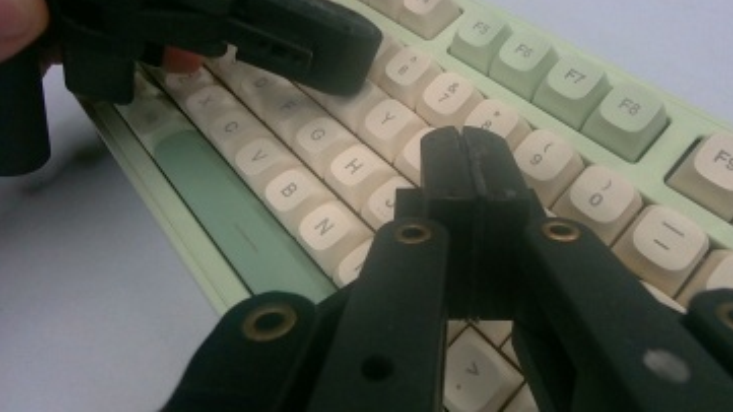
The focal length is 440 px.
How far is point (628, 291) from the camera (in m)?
0.06
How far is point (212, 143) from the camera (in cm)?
15.5
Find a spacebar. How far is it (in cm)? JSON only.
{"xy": [275, 266], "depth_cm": 12.5}
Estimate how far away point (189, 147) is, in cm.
15.4
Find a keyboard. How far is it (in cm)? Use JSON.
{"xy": [269, 163], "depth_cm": 14.2}
